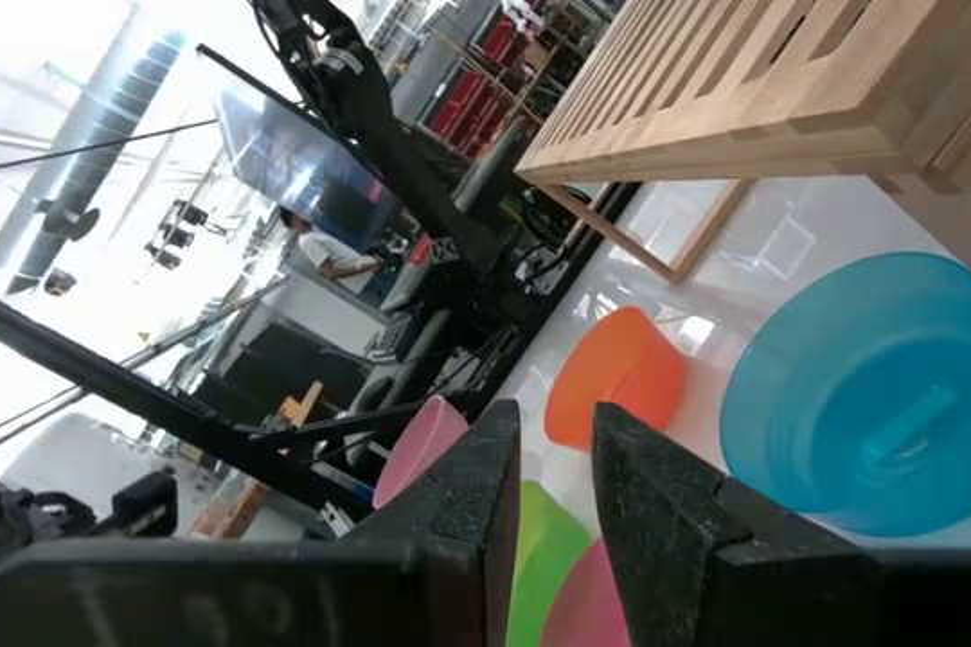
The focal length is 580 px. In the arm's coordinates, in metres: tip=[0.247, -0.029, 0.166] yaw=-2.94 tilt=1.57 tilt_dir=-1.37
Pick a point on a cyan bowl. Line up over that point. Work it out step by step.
Cyan bowl: pixel (874, 405)
Spot straight below the gripper: below the image
Gap right in the image: about 0.032 m
Gap up in the image: about 0.143 m
Image right, in the arm's axes = (cos(yaw), sin(yaw)) = (cos(-2.94), sin(-2.94)) = (-0.980, -0.200)
Image up, in the arm's axes = (-sin(yaw), cos(yaw)) = (0.200, -0.980)
Move = gap right * image right + gap up * image up = 0.032 * (-0.980, -0.200) + 0.143 * (0.200, -0.980) = (-0.003, -0.147) m
New position = tip + move = (0.247, -0.029) + (-0.003, -0.147) = (0.244, -0.176) m
Length of the move = sqrt((-0.003)^2 + (-0.147)^2) = 0.147 m
Lined up already (within 0.02 m)? 0.147 >= 0.02, so no
